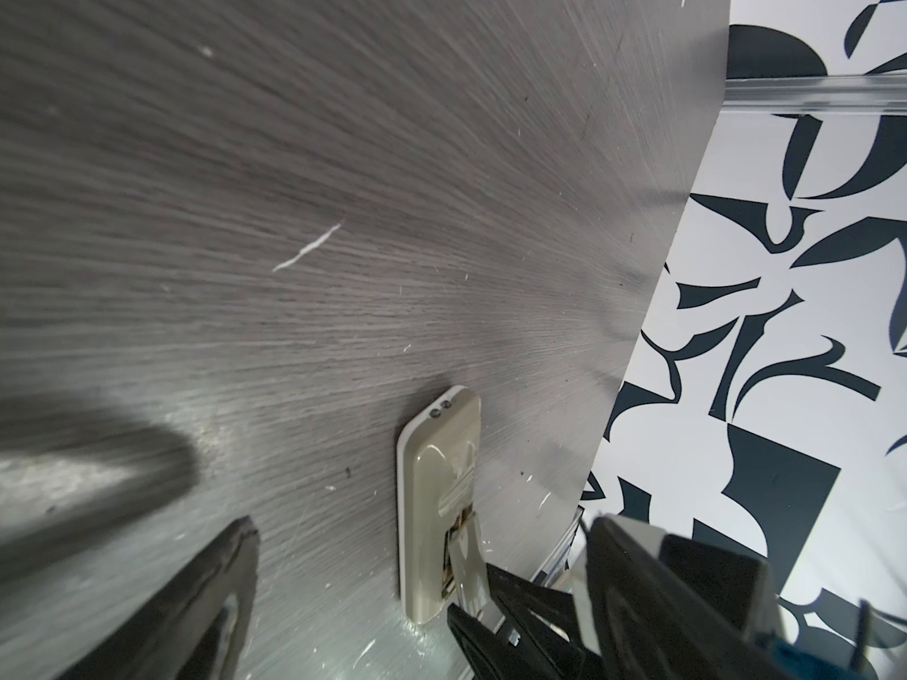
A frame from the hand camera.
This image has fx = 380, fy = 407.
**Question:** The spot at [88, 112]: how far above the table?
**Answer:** 0.000 metres

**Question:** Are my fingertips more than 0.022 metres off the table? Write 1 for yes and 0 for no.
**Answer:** 1

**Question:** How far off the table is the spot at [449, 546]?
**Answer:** 0.023 metres

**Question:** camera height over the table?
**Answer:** 0.089 metres

